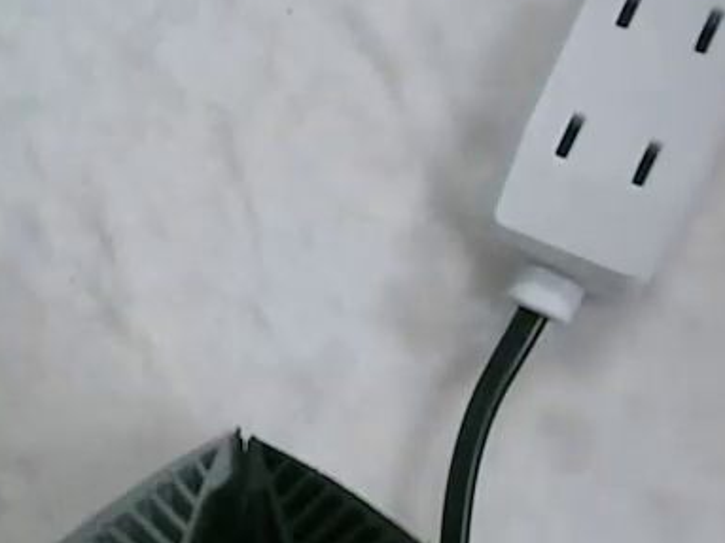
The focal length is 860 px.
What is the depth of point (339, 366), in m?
0.15
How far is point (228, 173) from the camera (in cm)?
15.5
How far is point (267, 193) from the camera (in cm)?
15.2
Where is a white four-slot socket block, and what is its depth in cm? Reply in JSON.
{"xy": [635, 114], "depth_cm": 12.0}
